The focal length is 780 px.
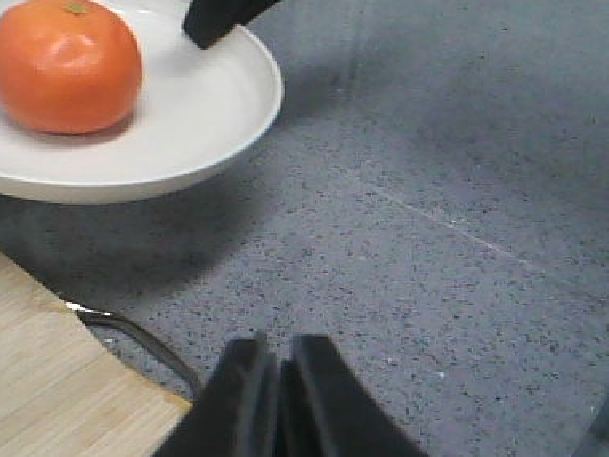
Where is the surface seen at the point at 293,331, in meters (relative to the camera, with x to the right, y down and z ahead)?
(-0.006, 0.052, 0.395)

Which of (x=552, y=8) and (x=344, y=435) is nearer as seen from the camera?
(x=344, y=435)

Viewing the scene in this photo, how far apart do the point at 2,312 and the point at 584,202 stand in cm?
35.8

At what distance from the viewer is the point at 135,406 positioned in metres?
0.330

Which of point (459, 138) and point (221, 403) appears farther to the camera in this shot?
point (459, 138)

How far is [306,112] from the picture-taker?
57.3 cm

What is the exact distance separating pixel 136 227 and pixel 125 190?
0.115 meters

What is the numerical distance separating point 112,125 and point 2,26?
7.1 centimetres

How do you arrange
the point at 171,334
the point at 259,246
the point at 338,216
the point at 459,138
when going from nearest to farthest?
the point at 171,334 < the point at 259,246 < the point at 338,216 < the point at 459,138

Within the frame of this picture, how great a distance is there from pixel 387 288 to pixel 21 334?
0.189m

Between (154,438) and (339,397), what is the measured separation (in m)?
0.235

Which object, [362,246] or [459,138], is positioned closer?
[362,246]

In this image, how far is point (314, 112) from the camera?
1.884ft

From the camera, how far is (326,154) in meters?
0.530

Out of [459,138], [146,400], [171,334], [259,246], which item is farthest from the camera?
[459,138]

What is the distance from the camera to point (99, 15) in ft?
1.267

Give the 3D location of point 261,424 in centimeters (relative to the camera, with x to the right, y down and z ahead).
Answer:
(-0.6, 2.5, 10.1)

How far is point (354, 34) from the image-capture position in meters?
0.693

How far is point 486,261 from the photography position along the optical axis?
1.492ft

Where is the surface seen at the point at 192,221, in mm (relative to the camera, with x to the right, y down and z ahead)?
(-66, -4, 457)

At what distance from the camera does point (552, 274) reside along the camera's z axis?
1.482 ft

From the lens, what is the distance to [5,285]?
378 mm

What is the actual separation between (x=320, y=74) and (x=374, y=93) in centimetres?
4.9
